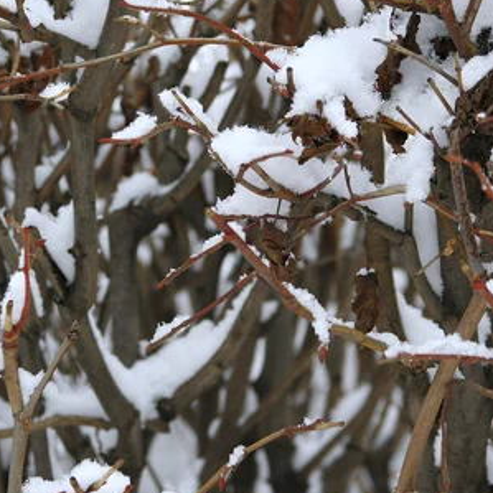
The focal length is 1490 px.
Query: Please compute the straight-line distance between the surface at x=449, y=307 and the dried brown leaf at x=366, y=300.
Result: About 0.132 m.
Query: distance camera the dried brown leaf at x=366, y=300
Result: About 1.113 m.
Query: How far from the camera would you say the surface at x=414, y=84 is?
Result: About 1.049 m.
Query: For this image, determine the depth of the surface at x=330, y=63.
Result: About 1.018 m.
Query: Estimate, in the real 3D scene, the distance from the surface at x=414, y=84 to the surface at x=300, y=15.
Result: About 0.585 m.
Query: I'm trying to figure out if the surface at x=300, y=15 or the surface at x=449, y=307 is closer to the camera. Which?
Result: The surface at x=449, y=307.
